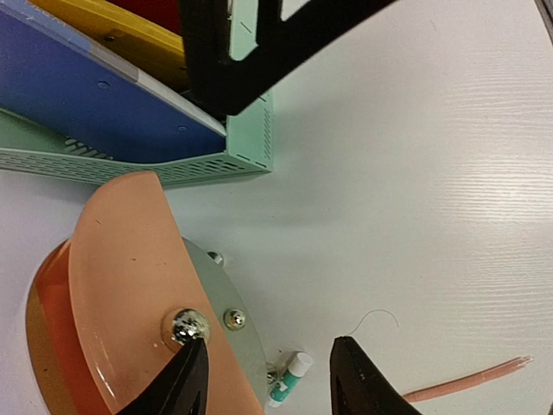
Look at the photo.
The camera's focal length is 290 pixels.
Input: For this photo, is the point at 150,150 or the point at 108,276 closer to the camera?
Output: The point at 108,276.
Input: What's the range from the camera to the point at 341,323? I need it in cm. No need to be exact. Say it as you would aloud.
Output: Twenty-nine centimetres.
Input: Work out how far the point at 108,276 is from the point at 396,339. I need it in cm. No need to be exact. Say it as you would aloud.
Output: Twenty-seven centimetres.
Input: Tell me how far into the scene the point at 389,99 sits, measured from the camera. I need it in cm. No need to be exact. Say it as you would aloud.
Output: Twenty-eight centimetres.
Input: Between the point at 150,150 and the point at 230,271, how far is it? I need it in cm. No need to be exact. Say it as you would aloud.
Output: Seventeen centimetres.
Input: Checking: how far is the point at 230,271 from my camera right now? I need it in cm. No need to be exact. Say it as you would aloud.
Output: Thirty-six centimetres.
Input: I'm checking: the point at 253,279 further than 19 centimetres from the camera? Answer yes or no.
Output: Yes.
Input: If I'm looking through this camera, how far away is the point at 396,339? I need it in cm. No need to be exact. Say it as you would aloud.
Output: Twenty-six centimetres.
